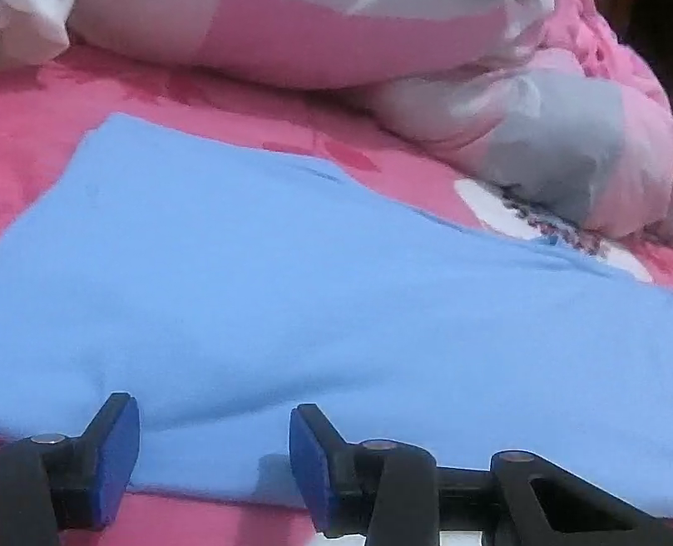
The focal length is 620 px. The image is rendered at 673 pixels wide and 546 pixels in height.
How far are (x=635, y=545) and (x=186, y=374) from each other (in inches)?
5.17

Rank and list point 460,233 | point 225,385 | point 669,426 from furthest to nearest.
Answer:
point 460,233 > point 669,426 > point 225,385

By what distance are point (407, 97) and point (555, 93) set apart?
15.0 centimetres

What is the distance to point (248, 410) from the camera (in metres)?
0.18

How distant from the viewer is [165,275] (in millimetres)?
209

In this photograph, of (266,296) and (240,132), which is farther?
(240,132)

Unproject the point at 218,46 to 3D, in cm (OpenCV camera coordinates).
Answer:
(-9.1, -18.5, 47.8)

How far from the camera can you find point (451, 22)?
1.690ft

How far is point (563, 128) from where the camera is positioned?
21.64 inches

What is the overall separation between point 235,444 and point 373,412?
45 millimetres

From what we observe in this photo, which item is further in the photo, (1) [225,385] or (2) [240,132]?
(2) [240,132]

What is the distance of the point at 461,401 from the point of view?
0.21m

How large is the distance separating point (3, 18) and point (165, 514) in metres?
0.33

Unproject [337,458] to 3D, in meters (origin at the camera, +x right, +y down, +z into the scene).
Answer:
(0.001, 0.032, 0.106)

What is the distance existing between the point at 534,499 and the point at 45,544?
0.07 meters

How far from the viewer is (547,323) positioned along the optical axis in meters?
0.32

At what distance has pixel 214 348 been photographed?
0.606 feet

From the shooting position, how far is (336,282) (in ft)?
0.85

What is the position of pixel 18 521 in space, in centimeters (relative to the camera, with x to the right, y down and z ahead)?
(-4.0, 3.3, 6.9)

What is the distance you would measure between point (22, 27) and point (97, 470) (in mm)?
348

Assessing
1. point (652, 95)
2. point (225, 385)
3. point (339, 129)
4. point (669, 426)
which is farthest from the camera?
point (652, 95)

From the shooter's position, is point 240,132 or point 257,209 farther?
point 240,132

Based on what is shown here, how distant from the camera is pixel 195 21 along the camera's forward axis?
451mm
